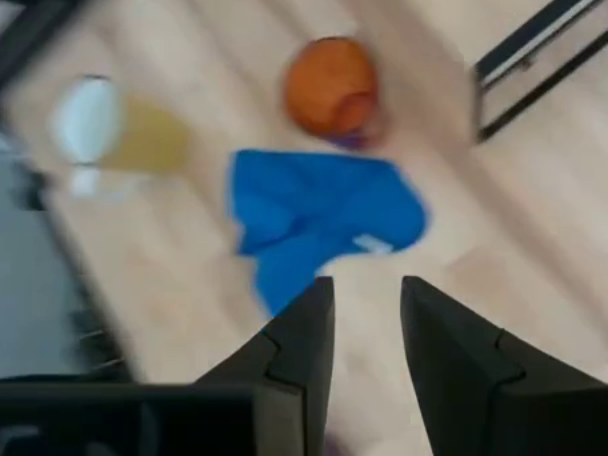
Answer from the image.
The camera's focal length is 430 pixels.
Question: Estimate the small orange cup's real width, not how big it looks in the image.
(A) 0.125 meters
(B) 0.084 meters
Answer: (B)

